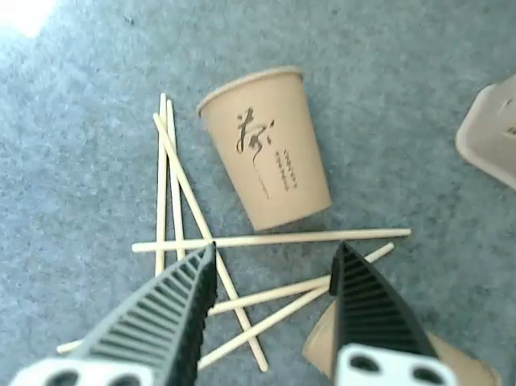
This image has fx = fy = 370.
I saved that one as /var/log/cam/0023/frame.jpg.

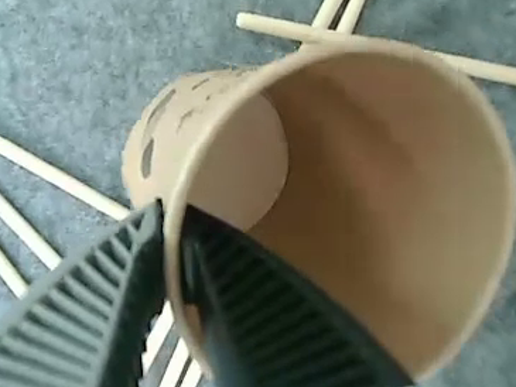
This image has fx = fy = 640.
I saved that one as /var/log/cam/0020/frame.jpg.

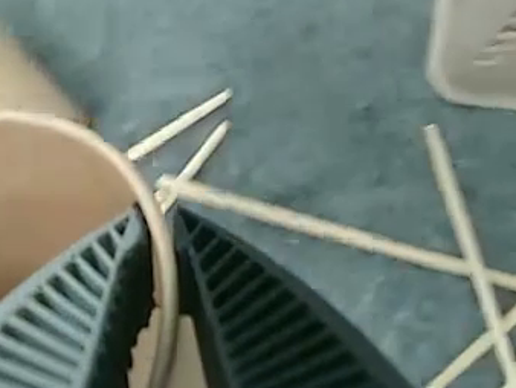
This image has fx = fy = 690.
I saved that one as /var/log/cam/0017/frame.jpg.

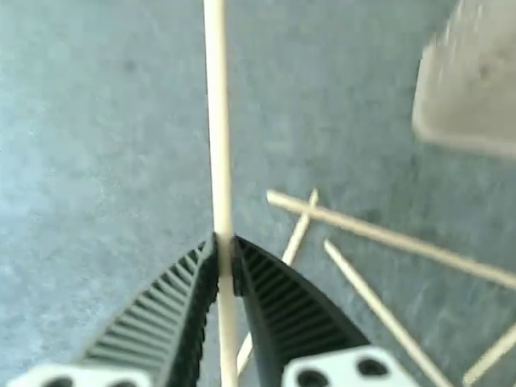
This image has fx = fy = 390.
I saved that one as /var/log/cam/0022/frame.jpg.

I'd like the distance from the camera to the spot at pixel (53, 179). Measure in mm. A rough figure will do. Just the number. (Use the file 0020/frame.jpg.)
221
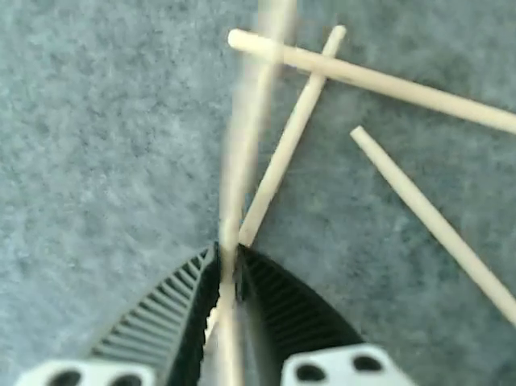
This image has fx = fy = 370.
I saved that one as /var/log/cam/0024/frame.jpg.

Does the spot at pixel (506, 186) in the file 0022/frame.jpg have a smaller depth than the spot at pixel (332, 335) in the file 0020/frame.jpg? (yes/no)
no
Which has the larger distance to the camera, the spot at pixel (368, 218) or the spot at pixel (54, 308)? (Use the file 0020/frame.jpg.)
spot at pixel (368, 218)
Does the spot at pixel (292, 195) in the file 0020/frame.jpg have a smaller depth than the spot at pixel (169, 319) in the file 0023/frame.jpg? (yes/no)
no
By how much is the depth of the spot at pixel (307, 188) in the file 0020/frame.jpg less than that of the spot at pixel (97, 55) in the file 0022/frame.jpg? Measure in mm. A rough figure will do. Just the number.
52
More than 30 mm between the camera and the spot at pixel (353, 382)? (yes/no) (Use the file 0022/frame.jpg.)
yes
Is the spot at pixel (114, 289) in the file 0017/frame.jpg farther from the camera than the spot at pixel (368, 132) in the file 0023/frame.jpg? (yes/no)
no
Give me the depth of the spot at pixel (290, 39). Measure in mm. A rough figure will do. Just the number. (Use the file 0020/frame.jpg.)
214
